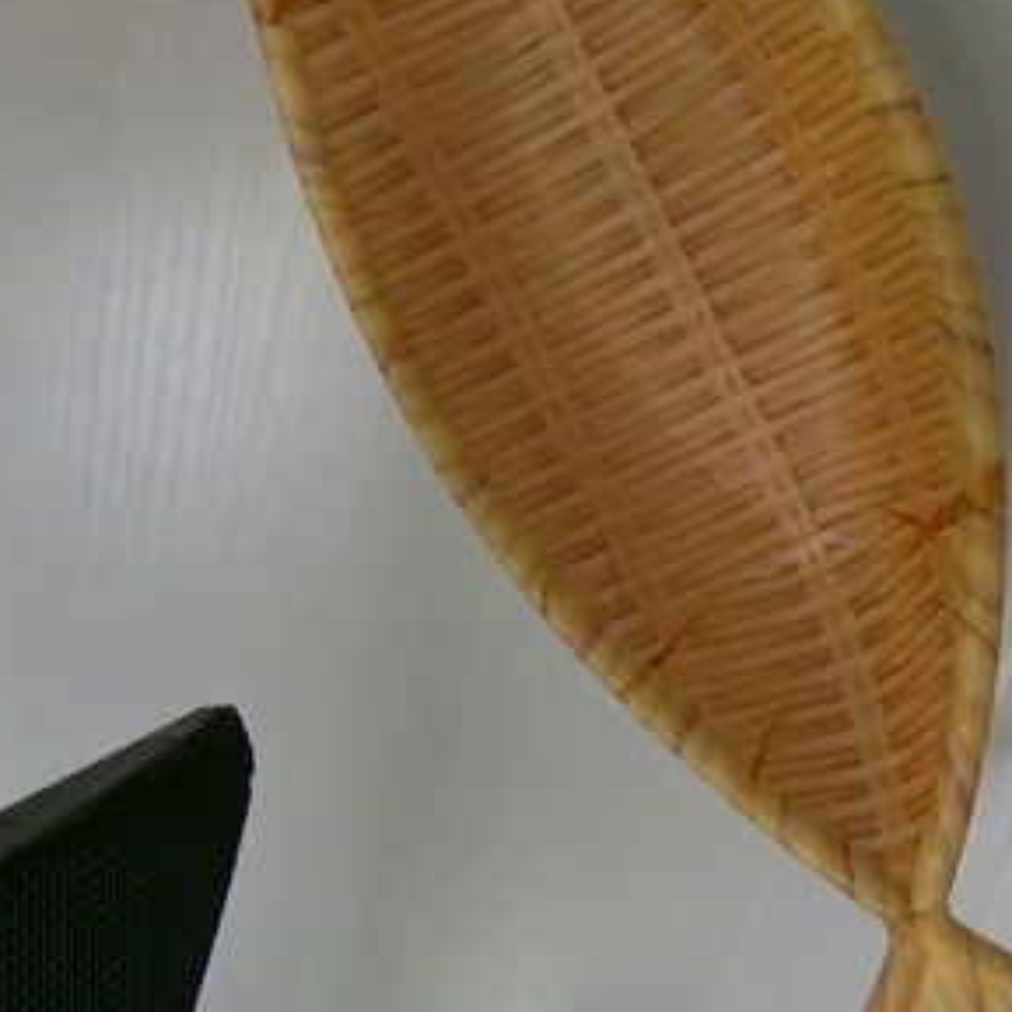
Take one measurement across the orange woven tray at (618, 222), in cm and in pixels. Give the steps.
True size ≈ 10.5 cm
Edge pixels: (422, 444), (958, 200)
Size in pixels = √((958 − 422)² + (444 − 200)²) = 589 px
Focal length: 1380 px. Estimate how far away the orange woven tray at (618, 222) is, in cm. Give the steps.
Depth = focal length × true size ÷ size in pixels = 1380 × 10.5 ÷ 589 = 24.6 cm
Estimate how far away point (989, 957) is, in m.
0.23
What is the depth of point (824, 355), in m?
0.25
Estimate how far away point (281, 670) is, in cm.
31.4
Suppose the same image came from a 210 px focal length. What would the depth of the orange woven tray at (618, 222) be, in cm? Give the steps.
Depth = focal length × true size ÷ size in pixels = 210 × 10.5 ÷ 589 = 3.7 cm
